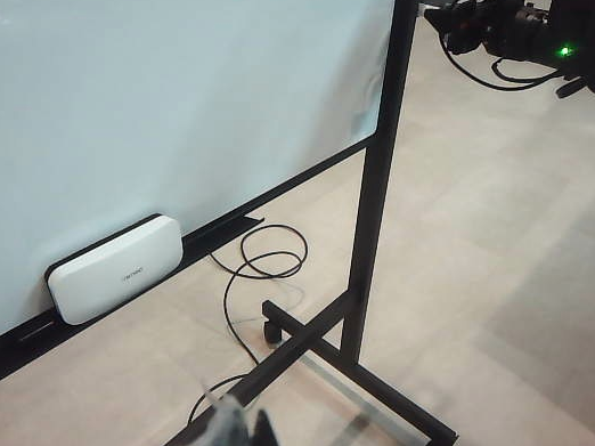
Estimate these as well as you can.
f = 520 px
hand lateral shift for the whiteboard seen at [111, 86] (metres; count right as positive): -0.147
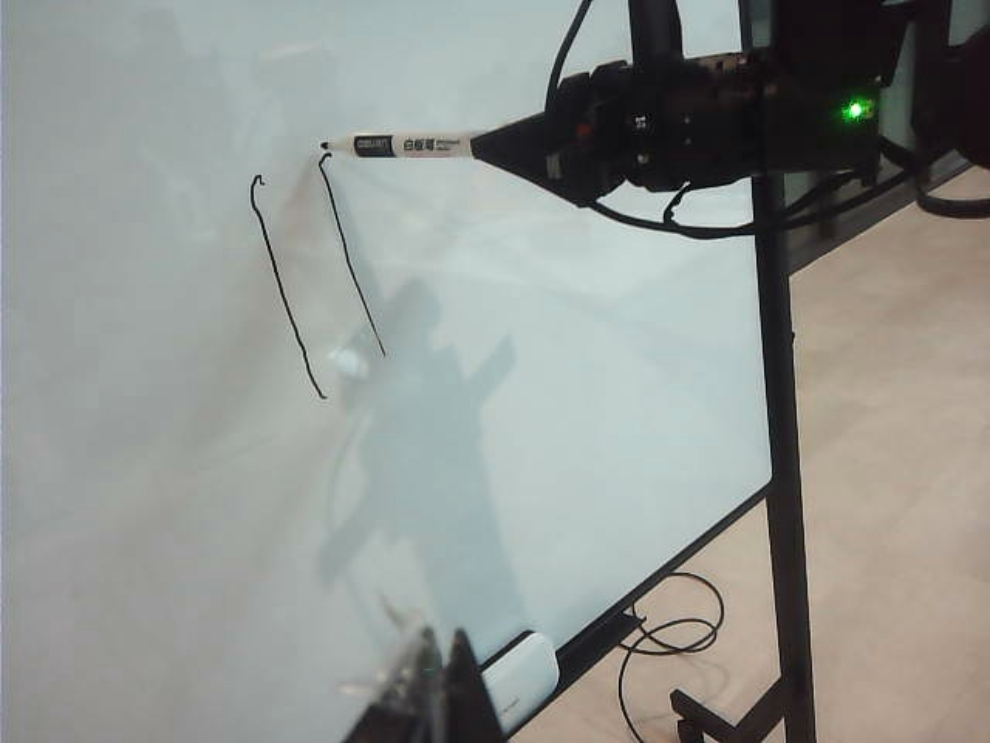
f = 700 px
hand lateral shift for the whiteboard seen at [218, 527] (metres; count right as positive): -0.186
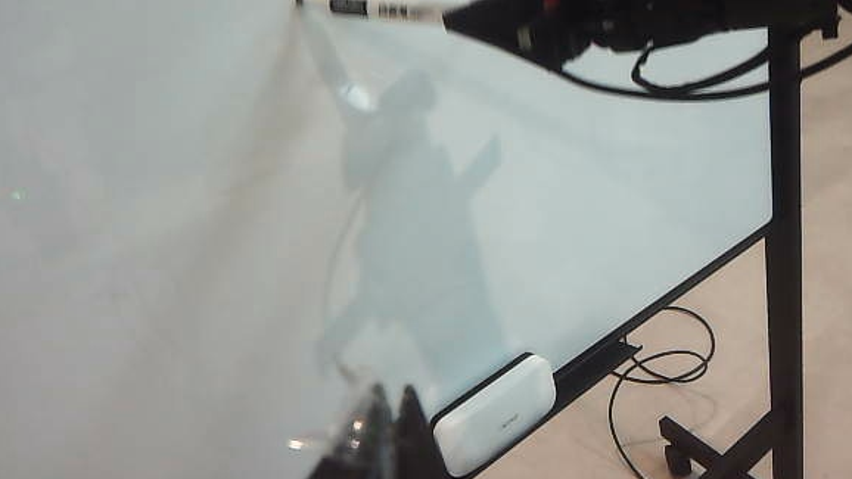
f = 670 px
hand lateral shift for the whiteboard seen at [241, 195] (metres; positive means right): -0.144
